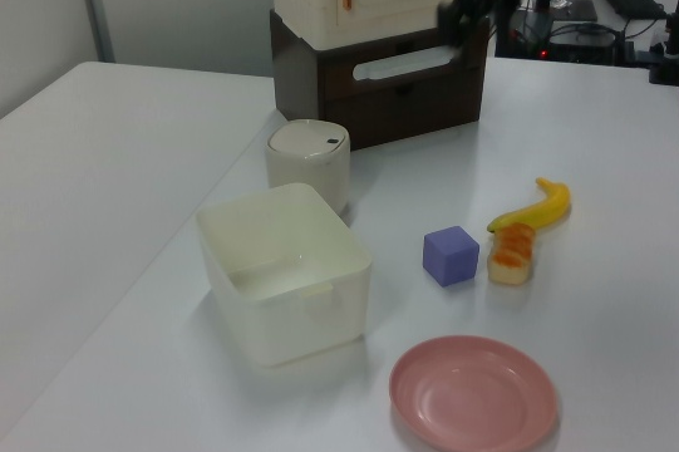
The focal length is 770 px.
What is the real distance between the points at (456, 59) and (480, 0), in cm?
8.4
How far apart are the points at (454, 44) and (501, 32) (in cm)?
11.7
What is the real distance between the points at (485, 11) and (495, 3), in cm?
1.9
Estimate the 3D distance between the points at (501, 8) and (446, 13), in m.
0.10
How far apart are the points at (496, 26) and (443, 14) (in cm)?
13.2
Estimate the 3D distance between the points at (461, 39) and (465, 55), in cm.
2.8
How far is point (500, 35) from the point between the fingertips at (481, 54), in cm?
4.5
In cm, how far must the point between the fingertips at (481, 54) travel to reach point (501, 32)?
4.7
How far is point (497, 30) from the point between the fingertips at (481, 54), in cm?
4.7
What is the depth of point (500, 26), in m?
1.12
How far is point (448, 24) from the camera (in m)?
1.03
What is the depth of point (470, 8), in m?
1.04
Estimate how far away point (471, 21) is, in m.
1.05
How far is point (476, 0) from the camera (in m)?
1.04
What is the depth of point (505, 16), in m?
1.10
